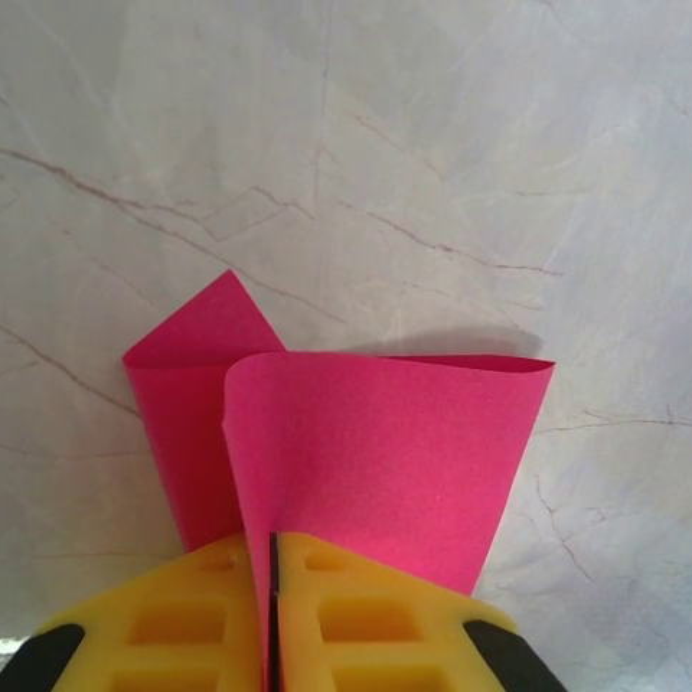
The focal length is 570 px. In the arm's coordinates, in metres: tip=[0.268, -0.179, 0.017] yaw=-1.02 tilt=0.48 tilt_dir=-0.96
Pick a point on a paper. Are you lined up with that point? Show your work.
Paper: at (389, 449)
Where the gripper would land: (263, 552)
Offset right in the picture: about 0.020 m
Offset up in the picture: about 0.018 m
Picture right, in the arm's axes = (cos(yaw), sin(yaw)) = (cos(-1.02), sin(-1.02)) = (0.523, -0.852)
Picture up, in the arm's axes = (-sin(yaw), cos(yaw)) = (0.852, 0.523)
Move = offset right * picture right + offset up * picture up = 0.020 * (0.523, -0.852) + 0.018 * (0.852, 0.523) = (0.026, -0.008) m
Goal = tip + move = (0.268, -0.179) + (0.026, -0.008) = (0.294, -0.187) m
Length of the move = sqrt(0.026^2 + (-0.008)^2) = 0.027 m
Lined up (within 0.02 m)? 0.027 >= 0.02, so no
